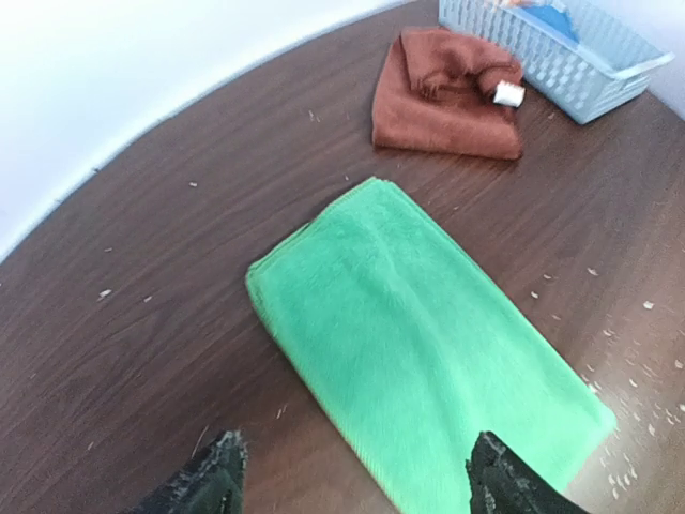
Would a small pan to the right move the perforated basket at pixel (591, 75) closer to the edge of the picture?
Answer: No.
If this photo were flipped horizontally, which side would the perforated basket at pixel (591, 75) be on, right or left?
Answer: Left.
